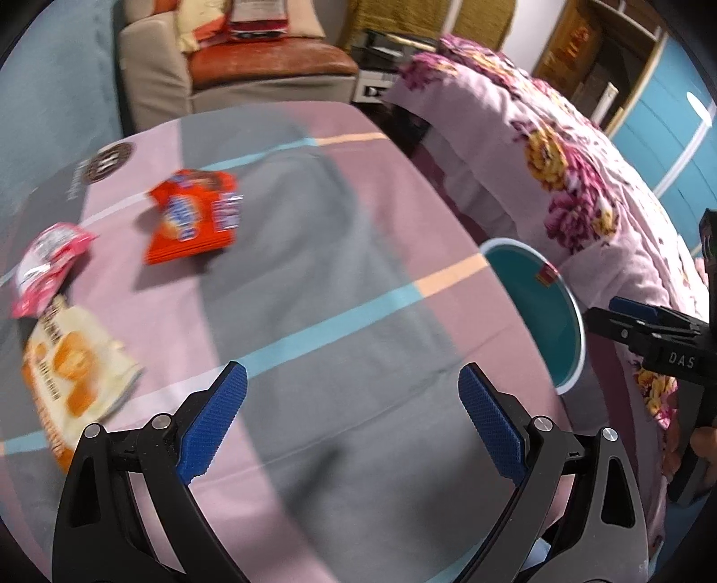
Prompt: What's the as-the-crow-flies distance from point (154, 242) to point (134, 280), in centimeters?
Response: 4.7

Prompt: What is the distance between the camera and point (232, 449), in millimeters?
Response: 133

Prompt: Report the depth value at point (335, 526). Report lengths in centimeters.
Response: 12.1

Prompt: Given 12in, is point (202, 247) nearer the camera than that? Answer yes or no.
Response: yes

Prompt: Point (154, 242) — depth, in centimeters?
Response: 15.2

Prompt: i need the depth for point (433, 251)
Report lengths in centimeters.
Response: 23.6

